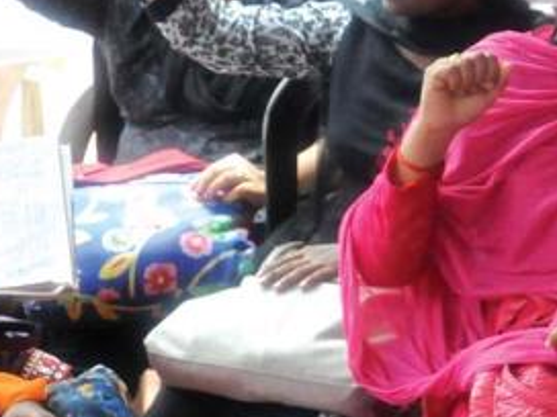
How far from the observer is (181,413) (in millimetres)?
2611

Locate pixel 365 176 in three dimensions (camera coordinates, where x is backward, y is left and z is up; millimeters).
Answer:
(-2755, -144, 53)

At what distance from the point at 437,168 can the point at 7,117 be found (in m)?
2.76

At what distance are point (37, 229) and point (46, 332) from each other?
55cm

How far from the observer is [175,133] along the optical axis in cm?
339

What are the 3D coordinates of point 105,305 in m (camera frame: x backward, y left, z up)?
(-2.95, 0.30, -0.17)

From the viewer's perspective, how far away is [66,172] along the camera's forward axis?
2.70 metres

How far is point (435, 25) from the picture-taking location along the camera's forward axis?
8.89ft

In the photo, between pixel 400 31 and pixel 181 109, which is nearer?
pixel 400 31

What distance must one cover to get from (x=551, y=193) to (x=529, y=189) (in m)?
0.03

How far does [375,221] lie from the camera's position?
235 centimetres

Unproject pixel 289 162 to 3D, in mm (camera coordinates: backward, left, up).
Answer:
(-2954, -21, 82)

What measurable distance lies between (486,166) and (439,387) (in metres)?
0.34

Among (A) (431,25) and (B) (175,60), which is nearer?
(A) (431,25)

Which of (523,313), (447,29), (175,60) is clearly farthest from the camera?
(175,60)

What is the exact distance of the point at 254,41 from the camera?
2.95m

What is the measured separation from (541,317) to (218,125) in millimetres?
1243

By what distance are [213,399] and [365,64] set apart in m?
0.61

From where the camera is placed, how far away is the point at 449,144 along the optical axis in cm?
235

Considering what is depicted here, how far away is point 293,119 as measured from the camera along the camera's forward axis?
3.00 metres

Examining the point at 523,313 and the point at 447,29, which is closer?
the point at 523,313

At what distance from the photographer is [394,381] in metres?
2.35

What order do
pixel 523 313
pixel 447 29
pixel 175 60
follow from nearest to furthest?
pixel 523 313
pixel 447 29
pixel 175 60
